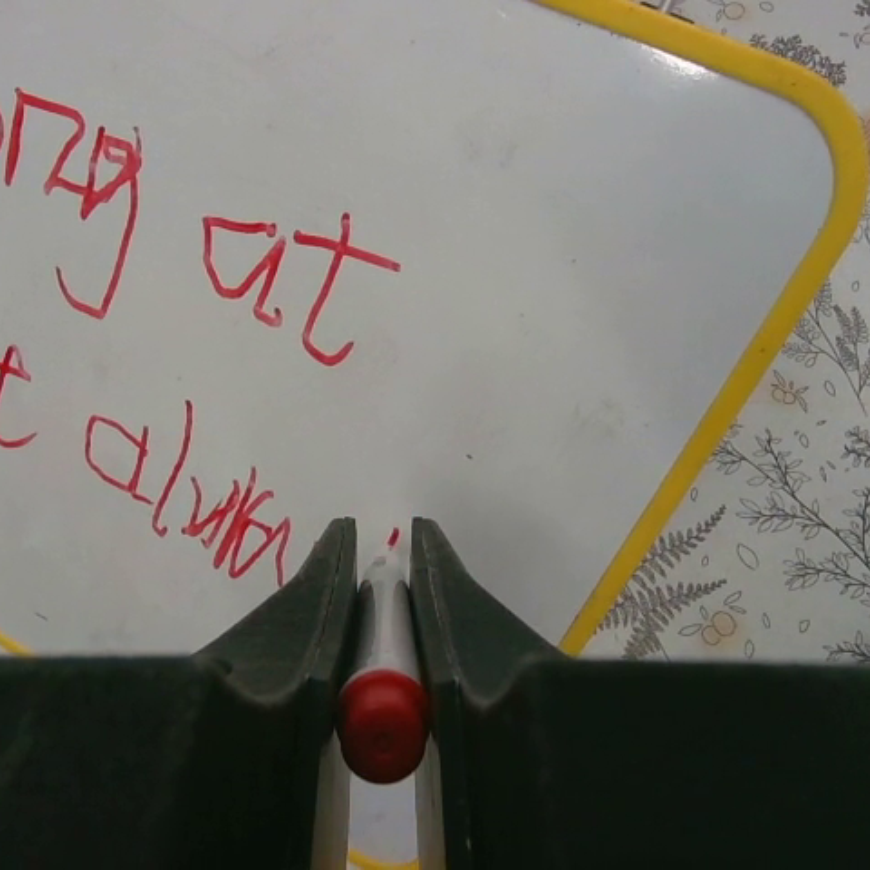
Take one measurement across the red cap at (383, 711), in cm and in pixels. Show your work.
True size ≈ 1.3 cm
Edges: (383, 669), (383, 783)
Size in the image = 783 - 669 = 114 px
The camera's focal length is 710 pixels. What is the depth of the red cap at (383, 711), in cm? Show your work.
Depth = focal length * true size / size in the image = 710 * 1.3 / 114 = 8.1 cm
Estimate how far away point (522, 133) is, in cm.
15.5
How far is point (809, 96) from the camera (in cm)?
13.5
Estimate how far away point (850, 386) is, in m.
0.273
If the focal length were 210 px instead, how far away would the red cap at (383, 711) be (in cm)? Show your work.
Depth = focal length * true size / size in the image = 210 * 1.3 / 114 = 2.4 cm
